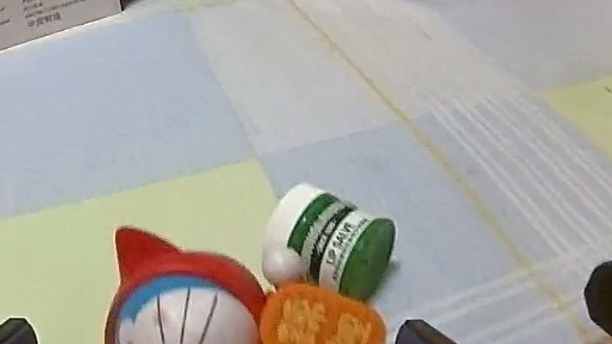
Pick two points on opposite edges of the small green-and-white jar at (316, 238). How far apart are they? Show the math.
Real span ≈ 4.1 cm
Opposite edges: (267, 229), (391, 253)
Span in the image = √((391 − 267)² + (253 − 229)²) = 126 px
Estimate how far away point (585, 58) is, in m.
0.314
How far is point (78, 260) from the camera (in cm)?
22.9
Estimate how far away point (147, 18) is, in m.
0.403
